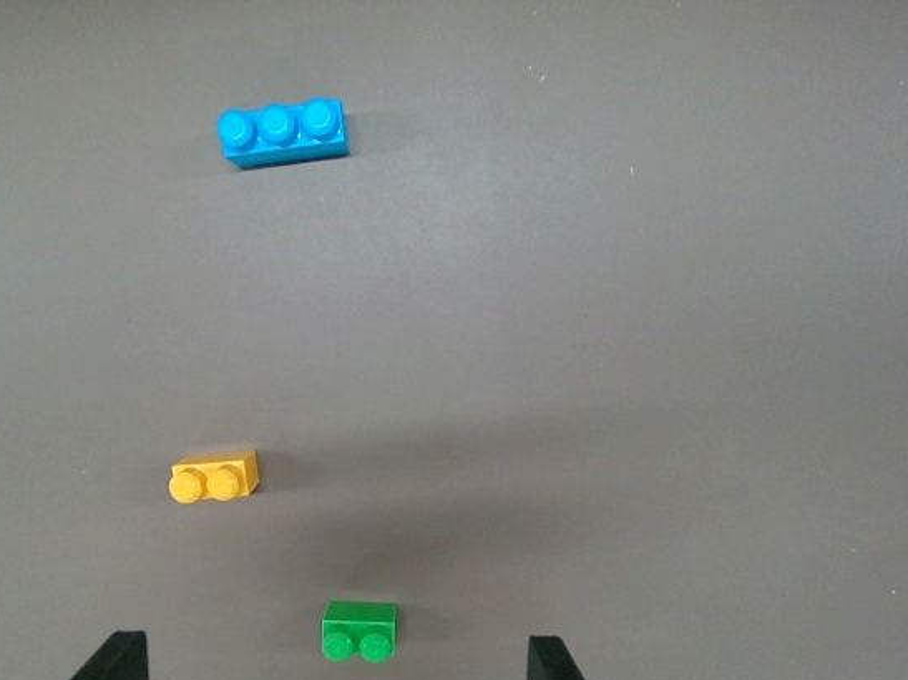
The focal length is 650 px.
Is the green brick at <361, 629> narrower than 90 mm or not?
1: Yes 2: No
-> 1
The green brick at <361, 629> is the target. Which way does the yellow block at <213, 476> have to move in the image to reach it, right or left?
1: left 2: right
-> 2
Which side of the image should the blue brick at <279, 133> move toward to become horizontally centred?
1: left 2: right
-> 2
